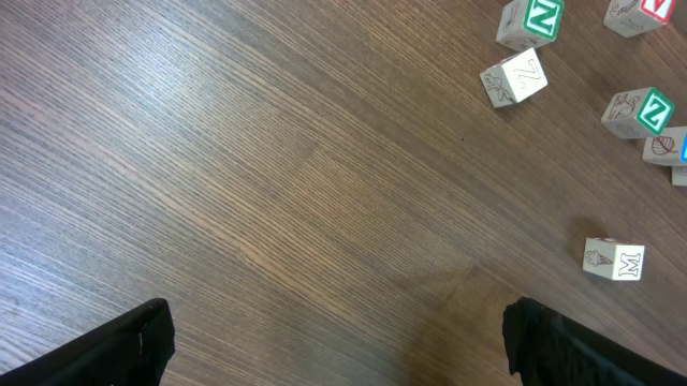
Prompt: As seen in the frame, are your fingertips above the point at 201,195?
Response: No.

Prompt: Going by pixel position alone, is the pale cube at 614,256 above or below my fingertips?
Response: In the picture, the pale cube at 614,256 is above the fingertips.

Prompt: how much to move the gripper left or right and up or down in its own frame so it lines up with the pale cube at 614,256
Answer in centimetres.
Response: It's 22.3 cm to the right and 9.9 cm down in the gripper's frame.

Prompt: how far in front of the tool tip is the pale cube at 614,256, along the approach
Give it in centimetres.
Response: That'd be 16.2 cm.

